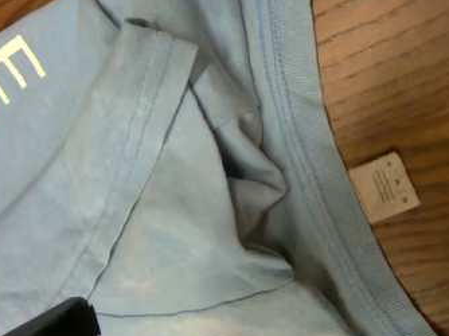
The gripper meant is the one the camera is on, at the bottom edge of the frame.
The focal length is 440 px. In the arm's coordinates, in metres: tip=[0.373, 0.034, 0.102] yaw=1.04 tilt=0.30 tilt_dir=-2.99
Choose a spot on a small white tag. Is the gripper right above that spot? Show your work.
Small white tag: at (387, 196)
Going straight down, the gripper lands at: (329, 194)
Offset right in the image ~ 0.026 m
Offset up in the image ~ 0.000 m
Image right, in the arm's axes = (cos(yaw), sin(yaw)) = (cos(1.04), sin(1.04)) = (0.506, 0.862)
Image up, in the arm's axes = (-sin(yaw), cos(yaw)) = (-0.862, 0.506)
Move = offset right * image right + offset up * image up = 0.026 * (0.506, 0.862) + 0.000 * (-0.862, 0.506) = (0.013, 0.022) m
Goal = tip + move = (0.373, 0.034) + (0.013, 0.022) = (0.386, 0.056) m
Distance to move = sqrt(0.013**2 + 0.022**2) = 0.026 m
Lined up (within 0.02 m)? 0.026 >= 0.02, so no
